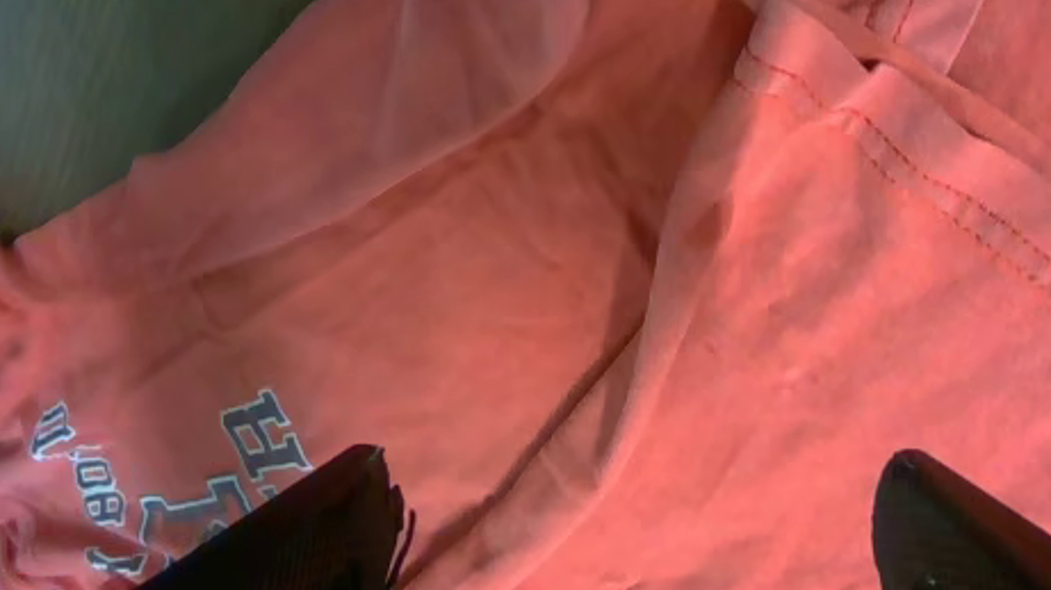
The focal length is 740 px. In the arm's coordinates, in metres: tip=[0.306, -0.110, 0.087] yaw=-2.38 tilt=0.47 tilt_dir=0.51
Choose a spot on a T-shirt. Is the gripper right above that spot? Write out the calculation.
T-shirt: pixel (794, 151)
Going straight down, the gripper lands at: (812, 251)
Error right in the picture ≈ -0.006 m
Error up in the picture ≈ 0.024 m
Picture right, in the arm's axes = (cos(yaw), sin(yaw)) = (cos(-2.38), sin(-2.38)) = (-0.724, -0.690)
Picture up, in the arm's axes = (-sin(yaw), cos(yaw)) = (0.690, -0.724)
Move = error right · picture right + error up · picture up = -0.006 · (-0.724, -0.690) + 0.024 · (0.690, -0.724) = (0.021, -0.013) m
Target = tip + move = (0.306, -0.110) + (0.021, -0.013) = (0.327, -0.123) m
Length of the move = √(0.021² + (-0.013)²) = 0.025 m
Lined up (within 0.02 m)? 0.025 ≥ 0.02, so no
